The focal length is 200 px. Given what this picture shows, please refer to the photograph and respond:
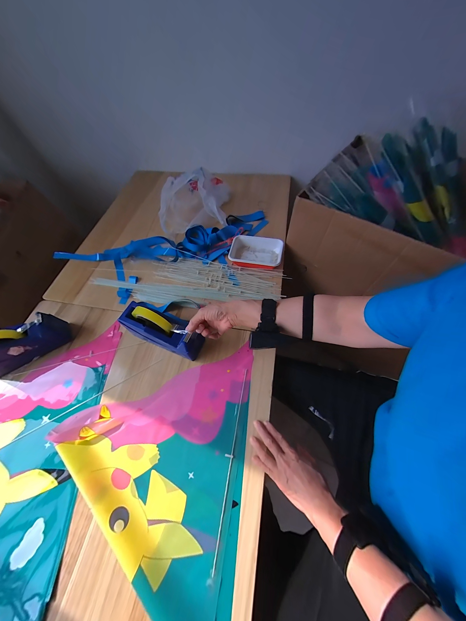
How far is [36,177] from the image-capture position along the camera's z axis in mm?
1097

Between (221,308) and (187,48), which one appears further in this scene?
(187,48)

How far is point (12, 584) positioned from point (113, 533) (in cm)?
18.8

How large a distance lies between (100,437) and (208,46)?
2.948 feet

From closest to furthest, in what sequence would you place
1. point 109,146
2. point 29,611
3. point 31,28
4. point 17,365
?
point 29,611
point 17,365
point 31,28
point 109,146

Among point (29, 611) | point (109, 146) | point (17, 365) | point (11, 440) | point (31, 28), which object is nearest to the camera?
point (29, 611)

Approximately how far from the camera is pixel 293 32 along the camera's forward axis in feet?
0.767

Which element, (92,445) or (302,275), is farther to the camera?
(302,275)

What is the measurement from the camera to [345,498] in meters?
0.345

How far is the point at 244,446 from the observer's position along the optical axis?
0.446m

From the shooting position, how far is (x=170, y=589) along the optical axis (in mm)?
343

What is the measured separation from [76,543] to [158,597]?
0.606 feet

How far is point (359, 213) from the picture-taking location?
486mm

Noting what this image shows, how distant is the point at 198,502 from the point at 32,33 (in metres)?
1.446

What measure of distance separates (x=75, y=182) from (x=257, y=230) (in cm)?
121.7

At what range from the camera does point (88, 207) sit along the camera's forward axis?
4.459 ft

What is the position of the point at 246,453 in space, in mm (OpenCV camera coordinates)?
(30, 313, 438)

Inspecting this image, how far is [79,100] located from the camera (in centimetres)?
82.4

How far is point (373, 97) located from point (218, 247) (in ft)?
1.621

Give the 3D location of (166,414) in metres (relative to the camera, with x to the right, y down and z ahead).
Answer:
(-0.159, 0.247, 0.480)

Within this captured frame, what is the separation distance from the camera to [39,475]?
1.427ft

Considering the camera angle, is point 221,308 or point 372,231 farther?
point 372,231

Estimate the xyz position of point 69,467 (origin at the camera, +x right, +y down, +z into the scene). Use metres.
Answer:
(-0.344, 0.330, 0.423)
